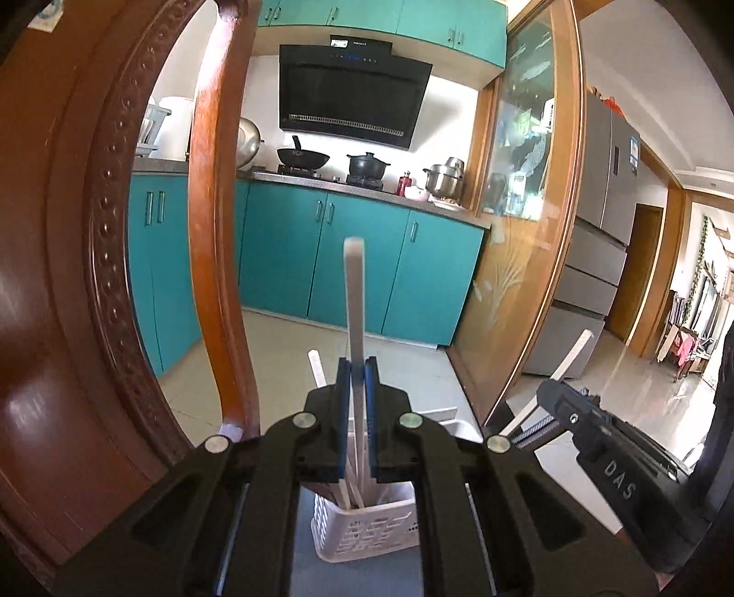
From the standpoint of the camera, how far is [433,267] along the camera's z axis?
1.446 meters

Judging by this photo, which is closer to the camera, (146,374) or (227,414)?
(146,374)

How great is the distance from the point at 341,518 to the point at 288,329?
4.582 feet

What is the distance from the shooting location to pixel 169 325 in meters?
0.853

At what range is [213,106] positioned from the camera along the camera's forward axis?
162 mm

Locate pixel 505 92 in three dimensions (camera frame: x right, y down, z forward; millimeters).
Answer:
(928, -1243, 1206)

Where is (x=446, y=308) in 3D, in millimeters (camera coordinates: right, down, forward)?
(514, 70, 1524)

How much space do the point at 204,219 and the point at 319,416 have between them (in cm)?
17.8

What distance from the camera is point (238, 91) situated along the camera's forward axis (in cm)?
17.6

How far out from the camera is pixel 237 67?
164 millimetres

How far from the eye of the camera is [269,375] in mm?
1115

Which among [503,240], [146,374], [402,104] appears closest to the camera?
[146,374]

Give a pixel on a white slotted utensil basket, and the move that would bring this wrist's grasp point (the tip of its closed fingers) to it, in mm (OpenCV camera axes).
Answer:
(367, 533), offset (12, 164, 44)

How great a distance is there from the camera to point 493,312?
120.3 cm

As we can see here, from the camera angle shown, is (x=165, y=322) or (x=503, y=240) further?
(x=503, y=240)

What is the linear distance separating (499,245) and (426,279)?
431mm

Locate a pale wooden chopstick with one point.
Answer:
(356, 294)

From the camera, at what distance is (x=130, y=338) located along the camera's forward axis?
115 millimetres

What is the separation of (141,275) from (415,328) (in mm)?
1351
